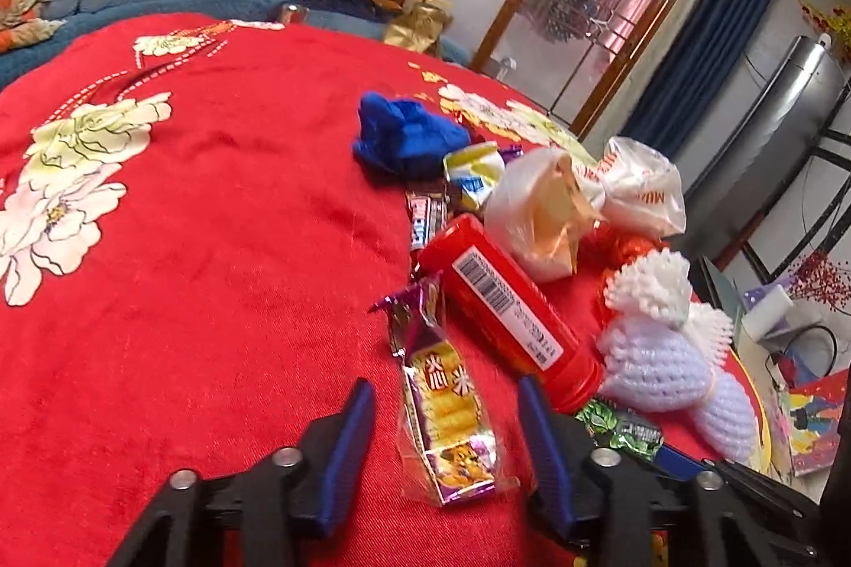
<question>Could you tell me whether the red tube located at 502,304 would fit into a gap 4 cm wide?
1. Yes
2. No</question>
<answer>1. Yes</answer>
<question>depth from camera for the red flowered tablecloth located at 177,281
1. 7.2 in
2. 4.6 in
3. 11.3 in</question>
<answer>2. 4.6 in</answer>
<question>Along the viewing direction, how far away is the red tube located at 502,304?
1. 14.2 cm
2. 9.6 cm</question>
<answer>1. 14.2 cm</answer>
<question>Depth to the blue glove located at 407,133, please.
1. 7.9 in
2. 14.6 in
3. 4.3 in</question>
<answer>1. 7.9 in</answer>
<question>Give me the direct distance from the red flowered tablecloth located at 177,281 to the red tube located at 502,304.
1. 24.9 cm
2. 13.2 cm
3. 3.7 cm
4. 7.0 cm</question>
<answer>2. 13.2 cm</answer>
